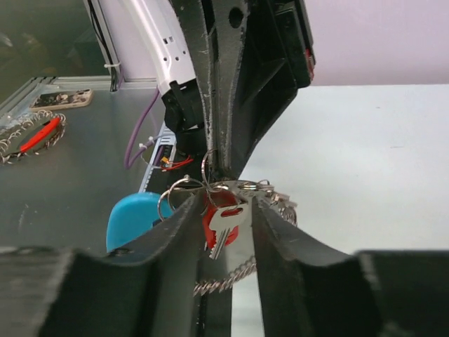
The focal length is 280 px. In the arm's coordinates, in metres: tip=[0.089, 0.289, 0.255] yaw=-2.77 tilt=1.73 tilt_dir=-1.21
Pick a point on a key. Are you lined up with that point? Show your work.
Key: pixel (228, 217)
Spot straight below the gripper: (225, 201)
Offset right in the image ≈ 0.001 m
Offset up in the image ≈ -0.007 m
Image right, in the arm's axes = (cos(yaw), sin(yaw)) = (cos(-2.77), sin(-2.77)) = (-0.932, -0.363)
Image up, in the arm's axes = (-sin(yaw), cos(yaw)) = (0.363, -0.932)
Move = offset right * image right + offset up * image up = 0.001 * (-0.932, -0.363) + (-0.007) * (0.363, -0.932) = (-0.003, 0.006) m
Target = tip + move = (0.089, 0.289) + (-0.003, 0.006) = (0.086, 0.295) m
Distance to move = sqrt((-0.003)^2 + 0.006^2) = 0.007 m
Lined up (within 0.02 m)? 0.007 < 0.02, so yes
